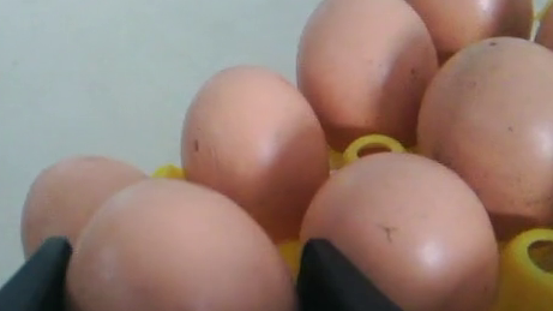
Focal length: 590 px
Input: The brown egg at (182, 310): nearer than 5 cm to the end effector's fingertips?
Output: yep
